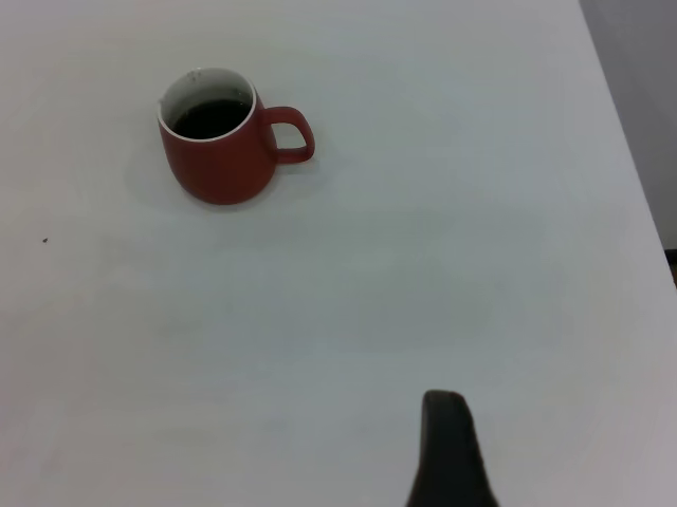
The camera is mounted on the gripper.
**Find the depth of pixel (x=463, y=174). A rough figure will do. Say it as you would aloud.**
fifty-nine centimetres

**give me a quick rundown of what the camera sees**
A dark red mug with a pale interior sits near the upper left of a mostly bare, whitish surface, with its handle pointing right. A black gripper finger pokes in from the bottom edge, and there's a grey area past the surface's edge on the right.

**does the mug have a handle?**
Yes, it has one.

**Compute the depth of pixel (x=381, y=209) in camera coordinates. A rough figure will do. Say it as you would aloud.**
fifty-seven centimetres

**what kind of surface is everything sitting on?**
It's a smooth, plain whitish surface that looks like a tabletop.

